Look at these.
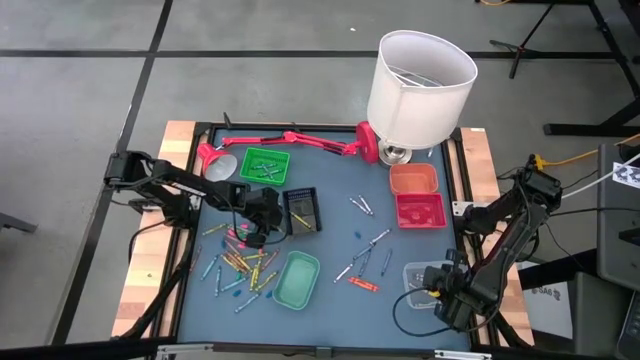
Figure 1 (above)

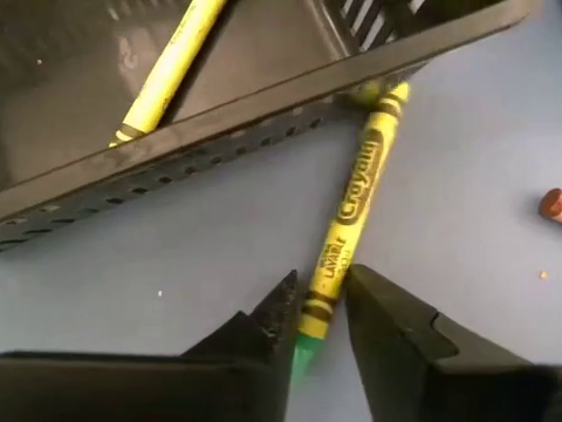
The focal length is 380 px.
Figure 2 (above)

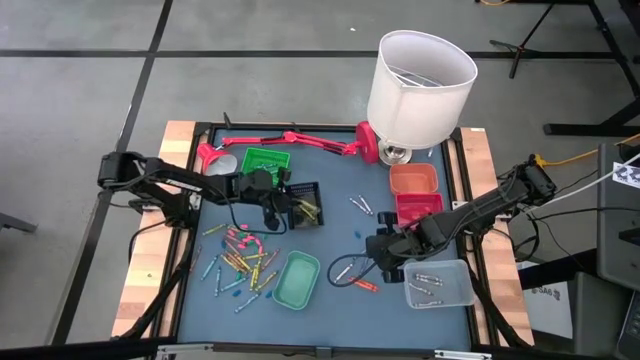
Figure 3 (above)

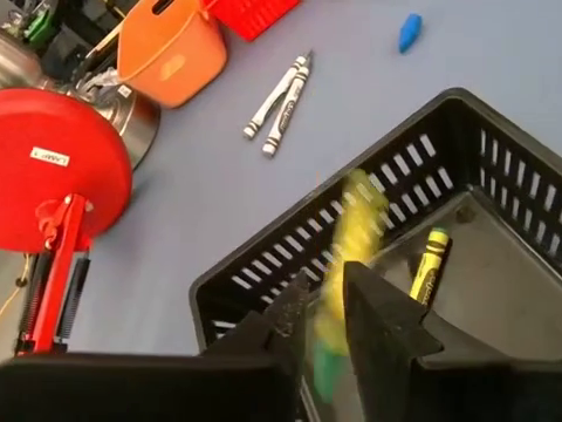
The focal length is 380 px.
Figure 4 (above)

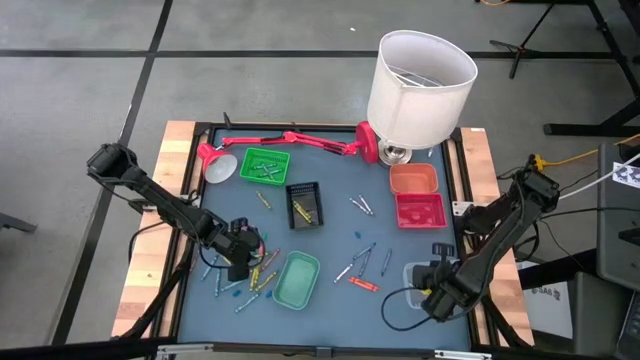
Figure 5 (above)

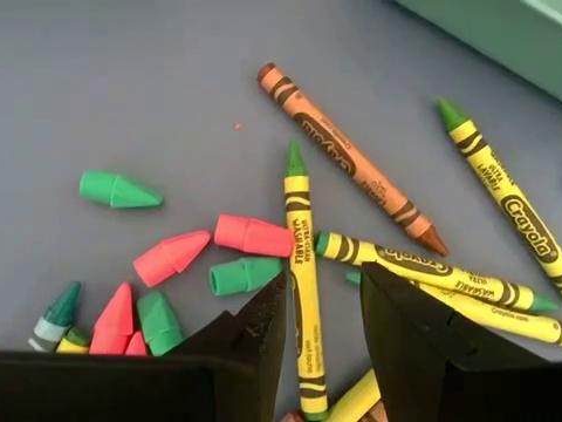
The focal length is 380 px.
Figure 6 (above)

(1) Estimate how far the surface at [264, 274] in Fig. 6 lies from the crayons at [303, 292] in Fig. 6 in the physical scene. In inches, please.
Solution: 0.6 inches.
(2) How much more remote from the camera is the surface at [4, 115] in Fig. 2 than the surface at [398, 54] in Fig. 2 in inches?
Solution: 1.5 inches.
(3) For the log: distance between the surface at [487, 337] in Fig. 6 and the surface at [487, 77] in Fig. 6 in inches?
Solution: 4.9 inches.
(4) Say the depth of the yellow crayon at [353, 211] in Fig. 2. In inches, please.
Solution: 4.0 inches.
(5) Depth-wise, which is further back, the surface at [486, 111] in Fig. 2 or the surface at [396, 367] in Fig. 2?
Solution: The surface at [486, 111] in Fig. 2.
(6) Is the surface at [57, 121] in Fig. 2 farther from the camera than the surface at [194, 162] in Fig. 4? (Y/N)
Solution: N.
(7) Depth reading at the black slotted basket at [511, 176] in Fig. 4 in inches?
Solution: 5.9 inches.
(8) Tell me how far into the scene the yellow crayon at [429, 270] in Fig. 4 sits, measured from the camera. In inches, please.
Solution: 6.9 inches.
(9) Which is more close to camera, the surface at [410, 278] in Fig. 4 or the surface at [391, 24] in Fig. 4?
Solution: The surface at [410, 278] in Fig. 4.
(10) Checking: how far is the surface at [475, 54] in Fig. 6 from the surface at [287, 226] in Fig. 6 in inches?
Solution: 4.1 inches.
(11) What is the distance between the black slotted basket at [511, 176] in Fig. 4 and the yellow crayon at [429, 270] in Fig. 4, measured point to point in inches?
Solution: 2.1 inches.
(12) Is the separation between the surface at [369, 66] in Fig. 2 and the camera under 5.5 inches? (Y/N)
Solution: Y.
